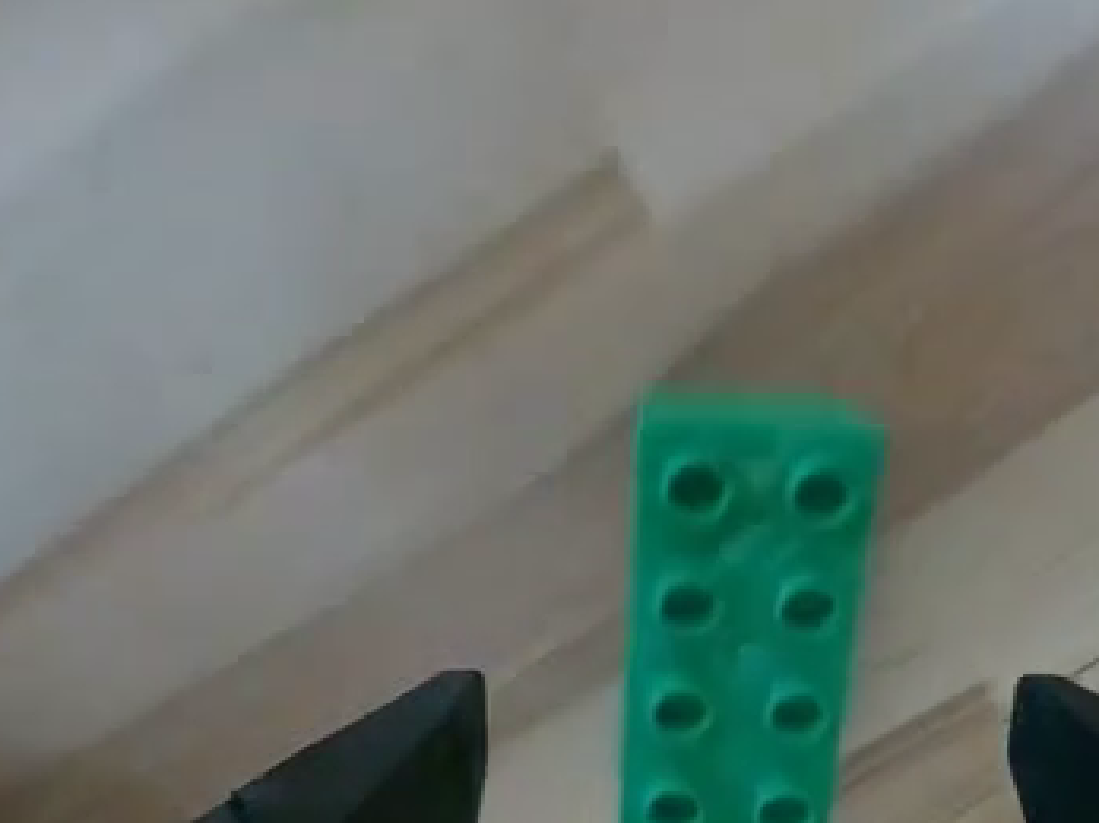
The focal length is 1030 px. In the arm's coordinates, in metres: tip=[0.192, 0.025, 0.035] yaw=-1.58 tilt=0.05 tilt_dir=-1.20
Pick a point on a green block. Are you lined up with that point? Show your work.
Green block: at (755, 463)
Spot straight below the gripper: (743, 625)
Gap right in the picture ≈ 0.001 m
Gap up in the picture ≈ 0.022 m
Picture right, in the arm's axes = (cos(yaw), sin(yaw)) = (cos(-1.58), sin(-1.58)) = (-0.009, -1.000)
Picture up, in the arm's axes = (-sin(yaw), cos(yaw)) = (1.000, -0.009)
Move = gap right × picture right + gap up × picture up = 0.001 × (-0.009, -1.000) + 0.022 × (1.000, -0.009) = (0.022, -0.001) m
New position = tip + move = (0.192, 0.025) + (0.022, -0.001) = (0.214, 0.024) m
Length of the move = √(0.022² + (-0.001)²) = 0.022 m
Lined up (within 0.02 m)? 0.022 ≥ 0.02, so no
